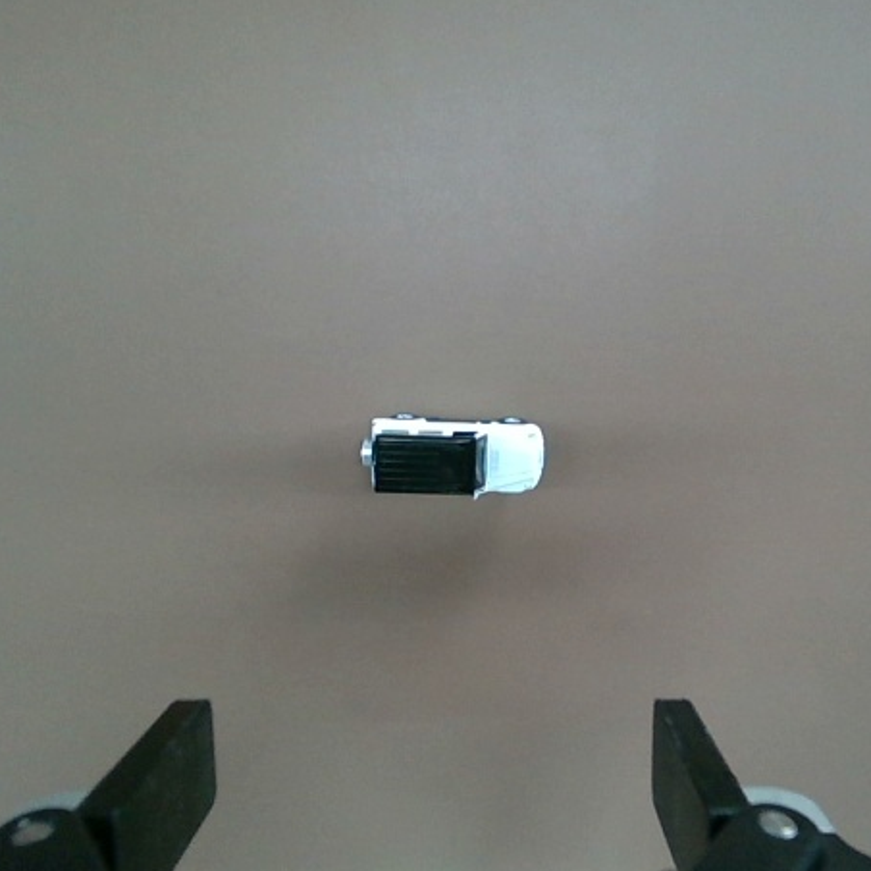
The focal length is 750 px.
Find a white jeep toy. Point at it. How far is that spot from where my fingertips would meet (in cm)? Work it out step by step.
Where the fingertips would meet: pixel (435, 714), depth ≈ 16.4 cm
White jeep toy: pixel (413, 453), depth ≈ 52.0 cm
Ahead = object depth - fingertip depth = 52.0 - 16.4 = 35.6 cm
Right of the fingertips ≈ -3.7 cm
Down from the fingertips ≈ -4.7 cm
Distance = sqrt(ahead^2 + right^2 + down^2) = sqrt(35.6^2 + (-3.7)^2 + (-4.7)^2) = 36.1 cm
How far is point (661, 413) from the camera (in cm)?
57.1
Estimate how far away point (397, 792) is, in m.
0.622
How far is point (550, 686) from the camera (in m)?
0.609
